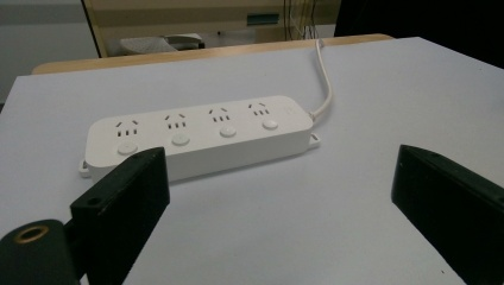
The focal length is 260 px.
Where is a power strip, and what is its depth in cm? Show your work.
Position in the image: (215, 138)
Edge pixels: (86, 156), (311, 127)
Span in the image = √((311 - 86)² + (156 - 127)²) = 227 px
Physical span ≈ 19.4 cm
Distance = focal length · physical span / span in the image = 260 · 19.4 / 227 = 22.2 cm
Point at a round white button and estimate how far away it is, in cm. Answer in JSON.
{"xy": [128, 147], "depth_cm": 20.6}
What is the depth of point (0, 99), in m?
1.15
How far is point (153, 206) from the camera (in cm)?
8.5
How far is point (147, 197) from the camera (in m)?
0.08
